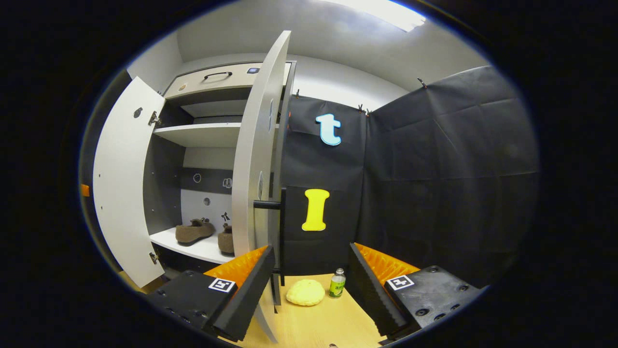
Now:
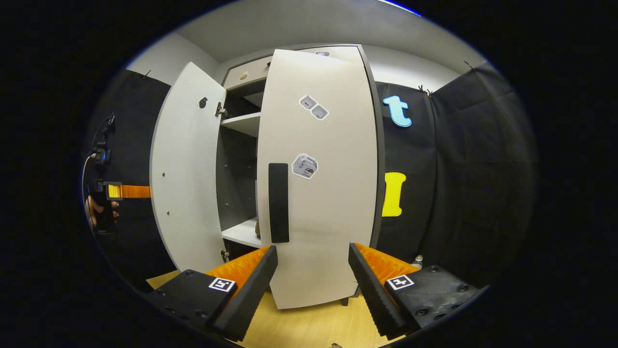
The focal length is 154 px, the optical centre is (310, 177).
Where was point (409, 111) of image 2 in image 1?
[340, 130]
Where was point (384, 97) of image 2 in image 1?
[317, 115]
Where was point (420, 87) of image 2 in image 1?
[359, 106]
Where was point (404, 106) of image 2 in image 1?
[337, 125]
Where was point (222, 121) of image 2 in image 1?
[155, 129]
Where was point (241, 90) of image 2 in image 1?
[179, 100]
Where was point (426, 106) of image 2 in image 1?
[361, 125]
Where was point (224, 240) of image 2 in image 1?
[152, 244]
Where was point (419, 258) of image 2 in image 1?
[339, 271]
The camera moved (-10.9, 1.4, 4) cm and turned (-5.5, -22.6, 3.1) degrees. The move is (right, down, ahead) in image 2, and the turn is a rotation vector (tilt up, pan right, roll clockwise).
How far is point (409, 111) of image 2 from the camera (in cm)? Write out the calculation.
Match in image 1: (340, 130)
Lens distortion: too large to triangulate
Depth by eye ≈ 82.5 cm
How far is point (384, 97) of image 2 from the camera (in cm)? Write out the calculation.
Match in image 1: (317, 115)
Lens distortion: too large to triangulate
Depth by eye ≈ 86.9 cm
